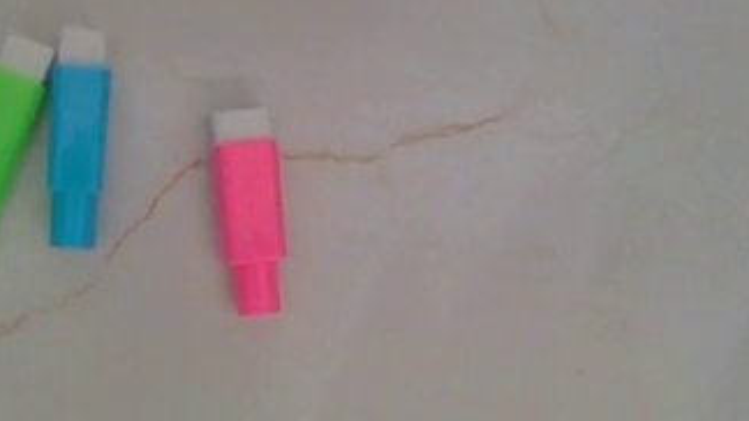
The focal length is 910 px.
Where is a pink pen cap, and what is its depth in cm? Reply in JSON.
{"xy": [243, 151], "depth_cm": 18.0}
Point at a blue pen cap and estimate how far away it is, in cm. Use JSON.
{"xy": [79, 77], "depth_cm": 17.1}
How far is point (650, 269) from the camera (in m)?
0.208
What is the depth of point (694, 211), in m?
0.211
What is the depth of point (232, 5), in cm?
19.0
